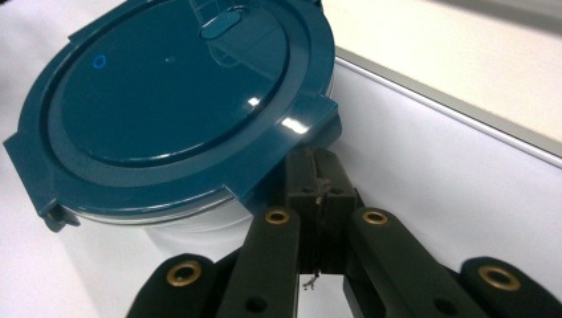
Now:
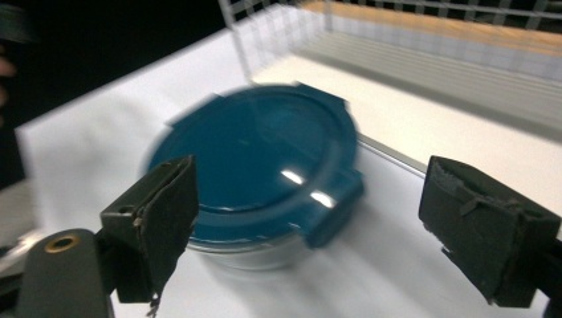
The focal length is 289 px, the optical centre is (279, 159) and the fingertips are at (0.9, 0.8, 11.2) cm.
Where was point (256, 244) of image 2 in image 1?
[181, 210]
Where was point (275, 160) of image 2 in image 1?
[214, 84]
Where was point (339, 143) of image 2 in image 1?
[306, 54]
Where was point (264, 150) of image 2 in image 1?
[199, 70]
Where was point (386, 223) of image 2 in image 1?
[370, 164]
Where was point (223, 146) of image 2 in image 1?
[141, 66]
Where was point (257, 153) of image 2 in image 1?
[190, 74]
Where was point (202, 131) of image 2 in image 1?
[110, 45]
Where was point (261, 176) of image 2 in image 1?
[194, 107]
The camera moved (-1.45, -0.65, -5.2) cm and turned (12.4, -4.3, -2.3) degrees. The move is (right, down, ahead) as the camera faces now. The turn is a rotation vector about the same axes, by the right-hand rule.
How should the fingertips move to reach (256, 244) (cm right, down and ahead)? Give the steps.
Match in image 1: (181, 210)
Lens distortion: small
With the camera's turn undone = (181, 210) rotated by (-12.4, 4.3, 2.3) degrees = (196, 272)
Parallax in x = 196 - 256 = -60 px
Pixels from centre = 196 - 279 = -83 px
Depth = (focal length * move right - pixels from centre * move ahead) / parallax = (289 * (-1.45) - (-83) * (-5.2)) / (-60) = (-419.05 - 431.6) / (-60) = -850.65 / (-60) = 14.2 cm
Right of the camera = (x - centre x) * depth / focal length = (256 - 279) * 14.2 / 289 = -1.1 cm
Down from the camera = (y - centre y) * depth / focal length = (244 - 159) * 14.2 / 289 = 4.2 cm
Offset = (right, down, depth) - fingertips = (-1.1, 4.2, 14.2) - (0.9, 0.8, 11.2) = (-2.0, 3.4, 3.0) cm
If I closed now, would that point be between the fingertips? no
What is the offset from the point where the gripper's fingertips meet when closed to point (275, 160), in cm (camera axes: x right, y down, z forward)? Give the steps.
Match in image 1: (214, 84)
Lens distortion: small
With the camera's turn undone = (214, 84) rotated by (-12.4, 4.3, 2.3) degrees = (240, 147)
Parallax in x = 240 - 275 = -35 px
Pixels from centre = 240 - 279 = -39 px
Depth = (focal length * move right - pixels from centre * move ahead) / parallax = (289 * (-1.45) - (-39) * (-5.2)) / (-35) = (-419.05 - 202.8) / (-35) = -621.85 / (-35) = 17.8 cm
Right of the camera = (x - centre x) * depth / focal length = (275 - 279) * 17.8 / 289 = -0.2 cm
Down from the camera = (y - centre y) * depth / focal length = (160 - 159) * 17.8 / 289 = 0.1 cm
Offset = (right, down, depth) - fingertips = (-0.2, 0.1, 17.8) - (0.9, 0.8, 11.2) = (-1.1, -0.7, 6.6) cm
If I closed now, would that point be between the fingertips? no
